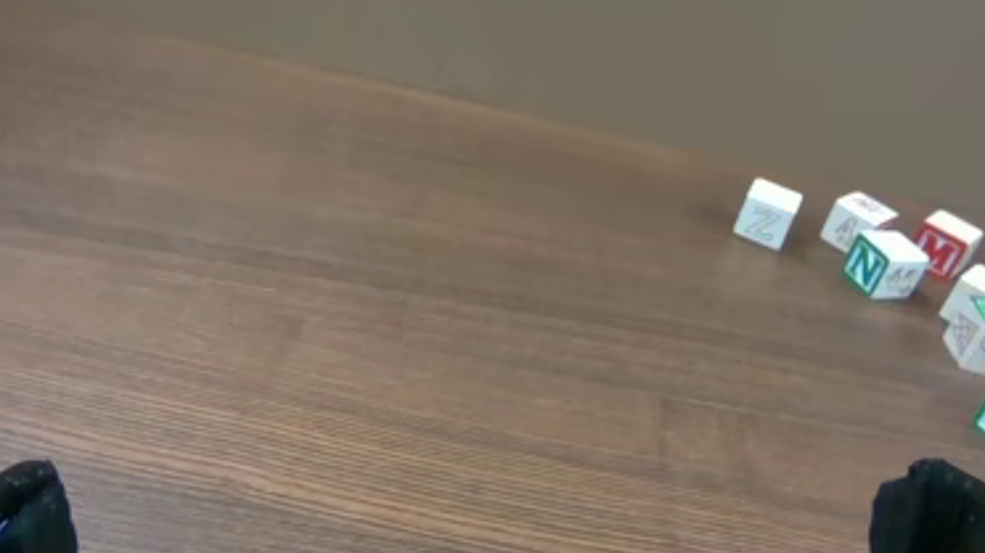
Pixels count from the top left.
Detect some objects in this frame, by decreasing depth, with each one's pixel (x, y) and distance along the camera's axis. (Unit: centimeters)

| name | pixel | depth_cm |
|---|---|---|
| white letter cube | [853, 212] | 53.6 |
| white letter cube | [949, 242] | 53.3 |
| white letter cube | [766, 215] | 52.4 |
| white letter cube | [883, 263] | 49.6 |

